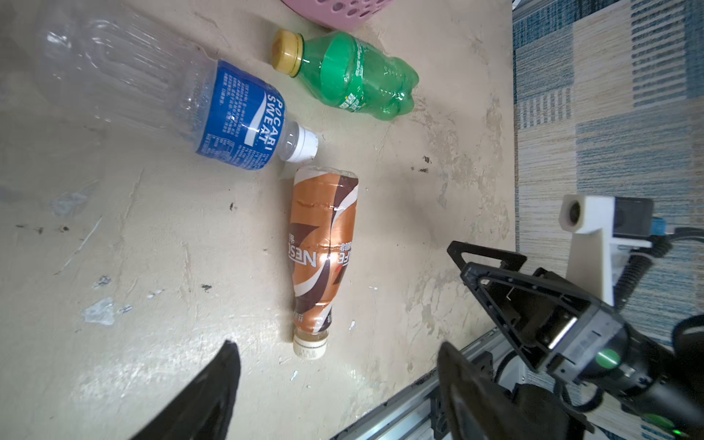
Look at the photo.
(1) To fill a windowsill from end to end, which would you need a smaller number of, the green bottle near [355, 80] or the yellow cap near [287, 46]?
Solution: the green bottle
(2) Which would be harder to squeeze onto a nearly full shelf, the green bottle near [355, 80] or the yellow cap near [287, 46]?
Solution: the green bottle
